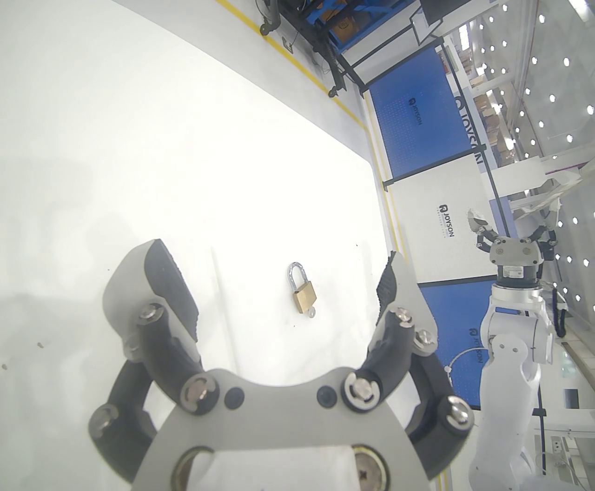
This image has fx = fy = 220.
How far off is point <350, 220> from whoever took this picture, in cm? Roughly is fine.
Approximately 55 centimetres
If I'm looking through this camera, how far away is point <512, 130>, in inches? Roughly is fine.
Approximately 115 inches
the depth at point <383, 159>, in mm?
Approximately 3131 millimetres
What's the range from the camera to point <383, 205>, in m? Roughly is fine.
Approximately 3.03 metres
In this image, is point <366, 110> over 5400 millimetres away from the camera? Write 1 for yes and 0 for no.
0
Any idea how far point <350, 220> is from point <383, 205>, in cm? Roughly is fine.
Approximately 278 centimetres
